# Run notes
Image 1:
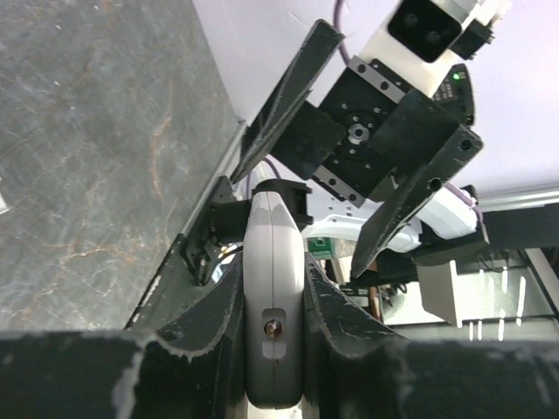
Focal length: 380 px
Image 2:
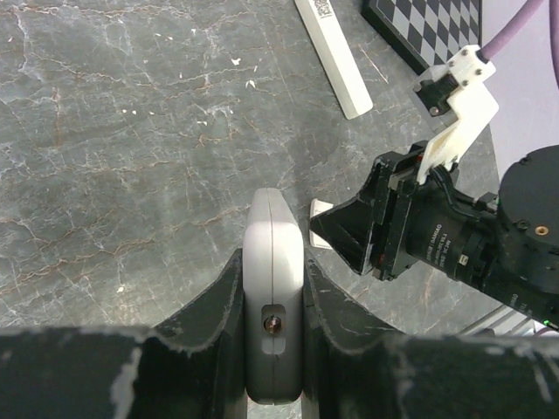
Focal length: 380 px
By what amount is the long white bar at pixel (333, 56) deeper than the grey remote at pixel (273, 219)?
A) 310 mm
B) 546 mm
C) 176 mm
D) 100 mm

A) 310 mm

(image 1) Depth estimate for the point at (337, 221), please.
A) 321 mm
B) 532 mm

B) 532 mm

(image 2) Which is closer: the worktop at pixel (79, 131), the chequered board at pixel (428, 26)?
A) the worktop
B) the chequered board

A) the worktop

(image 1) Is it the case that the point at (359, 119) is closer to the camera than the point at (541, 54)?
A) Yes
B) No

A) Yes

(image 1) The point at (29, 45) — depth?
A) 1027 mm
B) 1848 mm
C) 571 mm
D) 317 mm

D) 317 mm

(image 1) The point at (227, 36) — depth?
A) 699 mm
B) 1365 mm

A) 699 mm

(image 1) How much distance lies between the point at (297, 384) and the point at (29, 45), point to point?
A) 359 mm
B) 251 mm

A) 359 mm

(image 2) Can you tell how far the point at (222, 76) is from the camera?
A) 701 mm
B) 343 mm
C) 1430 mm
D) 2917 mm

B) 343 mm

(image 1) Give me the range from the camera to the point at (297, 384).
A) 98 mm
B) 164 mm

A) 98 mm

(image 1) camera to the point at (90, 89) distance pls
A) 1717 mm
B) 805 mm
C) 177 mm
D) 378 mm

D) 378 mm

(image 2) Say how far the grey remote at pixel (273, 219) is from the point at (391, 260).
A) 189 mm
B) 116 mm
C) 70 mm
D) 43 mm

A) 189 mm

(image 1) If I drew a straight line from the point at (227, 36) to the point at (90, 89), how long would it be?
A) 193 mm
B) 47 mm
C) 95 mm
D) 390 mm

D) 390 mm

